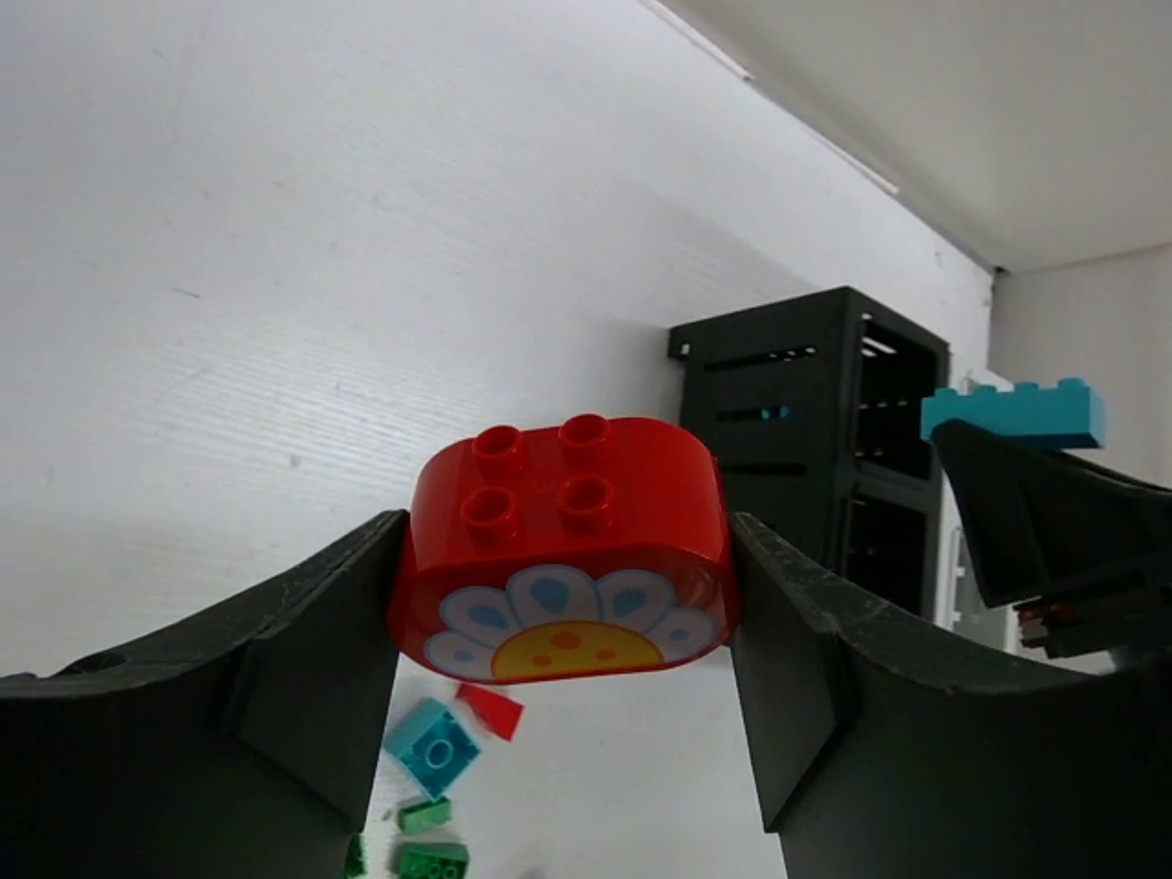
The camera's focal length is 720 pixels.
front-most of the red lego at x=568, y=553, the green brick at x=425, y=815: red lego
object width the red lego at x=568, y=553 (centimetres): 5.6
